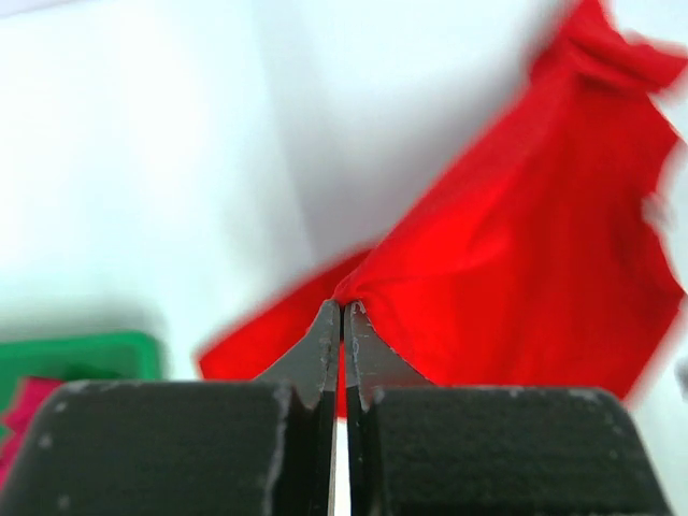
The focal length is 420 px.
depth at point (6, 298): 16.6 inches
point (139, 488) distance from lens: 1.1 inches
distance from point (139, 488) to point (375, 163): 16.9 inches
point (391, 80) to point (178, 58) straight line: 9.0 inches
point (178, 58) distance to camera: 17.4 inches
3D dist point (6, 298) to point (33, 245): 2.4 inches
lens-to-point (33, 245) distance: 16.8 inches
